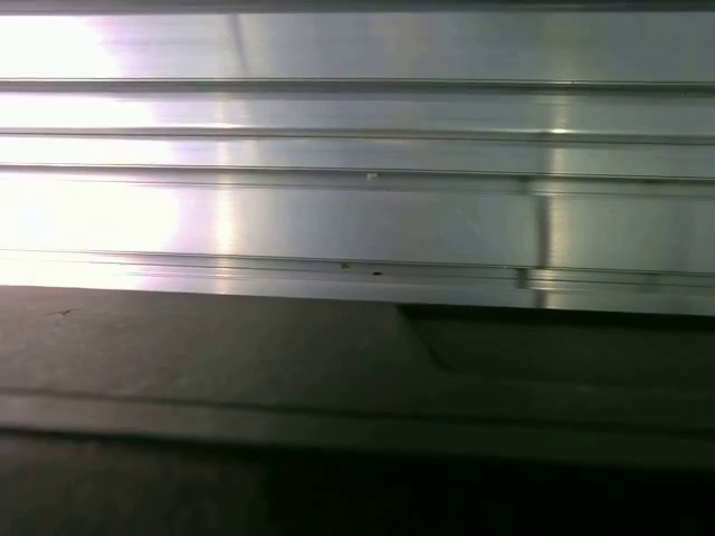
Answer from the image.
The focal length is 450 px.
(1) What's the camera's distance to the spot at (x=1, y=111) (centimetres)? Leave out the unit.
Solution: 20.8
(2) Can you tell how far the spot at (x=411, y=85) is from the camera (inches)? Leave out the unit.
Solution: 7.6
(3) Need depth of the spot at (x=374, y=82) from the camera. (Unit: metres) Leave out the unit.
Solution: 0.192
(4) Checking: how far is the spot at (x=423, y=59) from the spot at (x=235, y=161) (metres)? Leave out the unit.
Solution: 0.097
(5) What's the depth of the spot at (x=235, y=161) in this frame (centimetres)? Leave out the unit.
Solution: 21.0
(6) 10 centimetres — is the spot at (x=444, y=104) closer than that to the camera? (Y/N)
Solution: N
